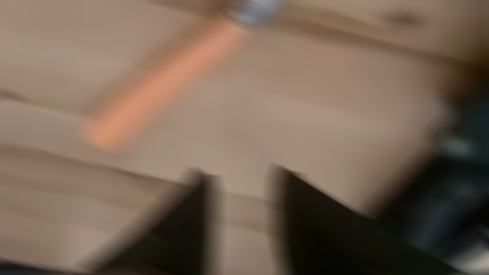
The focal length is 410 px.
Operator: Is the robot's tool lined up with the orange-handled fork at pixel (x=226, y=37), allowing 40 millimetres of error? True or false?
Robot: True.
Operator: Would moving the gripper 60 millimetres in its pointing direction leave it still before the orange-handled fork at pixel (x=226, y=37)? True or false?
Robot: True.
